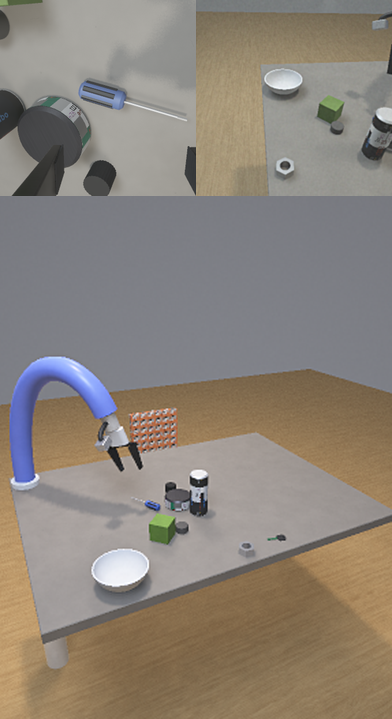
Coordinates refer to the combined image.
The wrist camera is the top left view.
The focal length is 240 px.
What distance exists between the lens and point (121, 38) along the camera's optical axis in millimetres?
234

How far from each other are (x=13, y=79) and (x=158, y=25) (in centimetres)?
19.0

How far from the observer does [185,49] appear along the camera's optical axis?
0.22 m

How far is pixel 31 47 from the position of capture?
10.80 inches

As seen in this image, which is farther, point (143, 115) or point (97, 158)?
point (97, 158)

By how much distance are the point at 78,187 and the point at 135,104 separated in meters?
0.17

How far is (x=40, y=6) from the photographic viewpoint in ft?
0.82

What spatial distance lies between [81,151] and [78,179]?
85 mm

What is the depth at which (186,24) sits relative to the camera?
20.8 cm

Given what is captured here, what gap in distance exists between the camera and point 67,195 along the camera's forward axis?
0.35 meters

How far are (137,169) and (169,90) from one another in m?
0.11

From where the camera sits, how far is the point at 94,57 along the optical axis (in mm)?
252

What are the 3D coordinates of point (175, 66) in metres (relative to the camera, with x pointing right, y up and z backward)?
(0.076, 0.031, -0.227)

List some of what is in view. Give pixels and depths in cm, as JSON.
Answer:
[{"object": "can", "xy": [54, 129], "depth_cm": 26.5}, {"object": "cap", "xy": [99, 179], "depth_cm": 27.9}, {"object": "screwdriver", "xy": [112, 98], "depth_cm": 24.1}]

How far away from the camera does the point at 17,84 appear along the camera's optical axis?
30.4 centimetres

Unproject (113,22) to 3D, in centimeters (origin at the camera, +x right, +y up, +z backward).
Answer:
(1.5, 7.4, -23.0)
